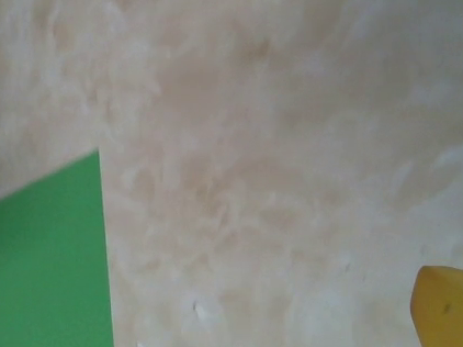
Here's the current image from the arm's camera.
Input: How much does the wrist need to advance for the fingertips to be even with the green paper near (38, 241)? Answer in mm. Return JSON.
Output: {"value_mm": 206}
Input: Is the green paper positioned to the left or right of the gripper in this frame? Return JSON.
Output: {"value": "left"}
